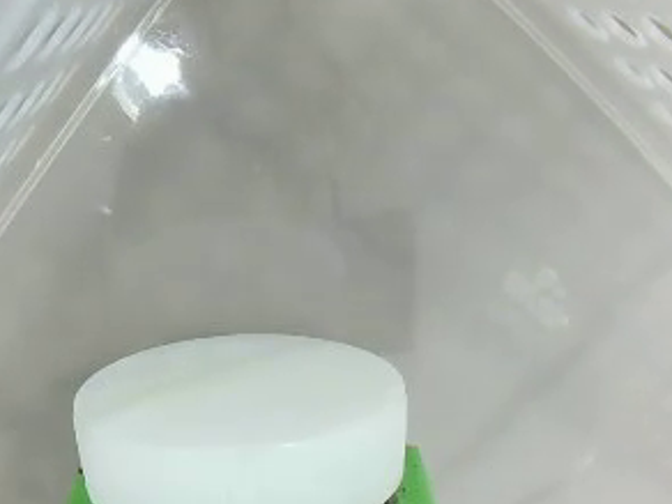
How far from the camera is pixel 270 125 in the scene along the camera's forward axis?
14.3 centimetres

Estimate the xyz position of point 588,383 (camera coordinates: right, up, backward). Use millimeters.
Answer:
(55, -28, -174)

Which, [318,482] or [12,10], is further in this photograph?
[318,482]

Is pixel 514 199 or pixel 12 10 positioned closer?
pixel 12 10

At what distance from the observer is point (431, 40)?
0.464 ft

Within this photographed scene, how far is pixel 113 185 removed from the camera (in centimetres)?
14.2

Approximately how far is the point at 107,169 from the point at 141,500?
58 mm

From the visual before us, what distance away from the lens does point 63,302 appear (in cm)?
14.8

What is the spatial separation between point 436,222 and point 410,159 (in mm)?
13

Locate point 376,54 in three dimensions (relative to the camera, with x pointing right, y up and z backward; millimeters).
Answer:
(7, 34, -141)

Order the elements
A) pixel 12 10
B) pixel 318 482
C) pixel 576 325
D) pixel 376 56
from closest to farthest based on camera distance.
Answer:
1. pixel 12 10
2. pixel 318 482
3. pixel 376 56
4. pixel 576 325

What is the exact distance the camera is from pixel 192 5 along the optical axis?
133 mm

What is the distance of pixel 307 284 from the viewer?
0.15 meters

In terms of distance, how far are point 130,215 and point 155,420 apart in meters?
0.04

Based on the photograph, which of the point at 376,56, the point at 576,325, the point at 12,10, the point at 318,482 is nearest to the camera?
the point at 12,10

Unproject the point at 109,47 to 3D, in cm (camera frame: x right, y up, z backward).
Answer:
(-3.7, 3.5, -13.3)

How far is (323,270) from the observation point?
154 mm

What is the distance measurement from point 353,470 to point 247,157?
0.188 ft

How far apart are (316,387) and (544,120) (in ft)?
0.21

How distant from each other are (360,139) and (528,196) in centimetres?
3.5

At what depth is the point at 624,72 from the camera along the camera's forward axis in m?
0.14

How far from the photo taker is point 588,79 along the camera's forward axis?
14.8 centimetres

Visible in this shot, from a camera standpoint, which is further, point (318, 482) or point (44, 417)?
point (44, 417)
